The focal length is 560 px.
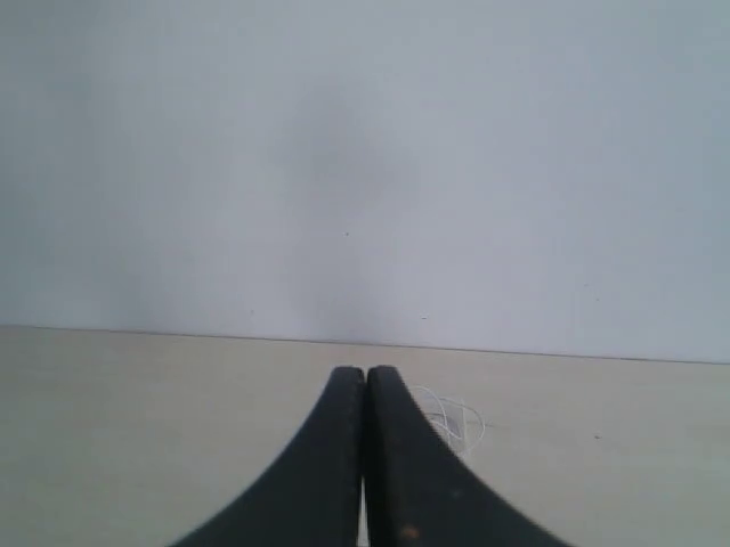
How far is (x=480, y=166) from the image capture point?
63.6 centimetres

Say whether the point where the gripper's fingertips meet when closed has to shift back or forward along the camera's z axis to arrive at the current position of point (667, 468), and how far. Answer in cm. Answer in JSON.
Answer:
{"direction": "forward", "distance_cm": 41.6}

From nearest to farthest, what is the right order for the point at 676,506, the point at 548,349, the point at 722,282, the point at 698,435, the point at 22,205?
1. the point at 676,506
2. the point at 698,435
3. the point at 722,282
4. the point at 548,349
5. the point at 22,205

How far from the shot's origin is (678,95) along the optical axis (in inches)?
21.83

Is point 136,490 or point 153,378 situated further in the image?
point 153,378

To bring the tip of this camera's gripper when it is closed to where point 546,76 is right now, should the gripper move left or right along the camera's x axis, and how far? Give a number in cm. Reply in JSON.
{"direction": "right", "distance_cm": 18.8}

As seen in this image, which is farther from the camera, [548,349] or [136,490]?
[548,349]

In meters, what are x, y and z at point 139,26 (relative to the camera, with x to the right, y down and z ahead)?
(-0.262, -0.263, 0.664)

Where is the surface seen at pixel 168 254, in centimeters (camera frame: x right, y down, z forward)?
(-27.7, 0.5, 80.2)

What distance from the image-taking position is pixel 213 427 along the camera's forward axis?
65.2 centimetres

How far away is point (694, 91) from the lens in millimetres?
549

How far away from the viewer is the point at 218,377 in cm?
74.0

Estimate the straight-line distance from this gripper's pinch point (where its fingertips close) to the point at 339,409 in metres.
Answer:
0.03

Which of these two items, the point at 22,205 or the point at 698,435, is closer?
the point at 698,435

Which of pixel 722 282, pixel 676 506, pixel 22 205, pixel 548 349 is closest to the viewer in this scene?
pixel 676 506

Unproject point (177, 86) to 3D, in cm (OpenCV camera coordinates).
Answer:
(-22.5, -20.0, 68.5)

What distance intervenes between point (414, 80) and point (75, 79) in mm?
432

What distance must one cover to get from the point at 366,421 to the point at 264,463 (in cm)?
54.1

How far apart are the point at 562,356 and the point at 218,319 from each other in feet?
1.58

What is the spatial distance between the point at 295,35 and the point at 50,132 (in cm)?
37.9

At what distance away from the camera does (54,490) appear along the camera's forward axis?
1.924ft

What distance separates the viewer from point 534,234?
65.6cm

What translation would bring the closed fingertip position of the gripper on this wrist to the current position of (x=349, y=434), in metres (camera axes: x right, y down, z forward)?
(-0.002, -0.003, -0.032)

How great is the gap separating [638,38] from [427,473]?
579 millimetres

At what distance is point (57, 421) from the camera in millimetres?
690

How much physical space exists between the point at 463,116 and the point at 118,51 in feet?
1.38

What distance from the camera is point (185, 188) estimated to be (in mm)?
746
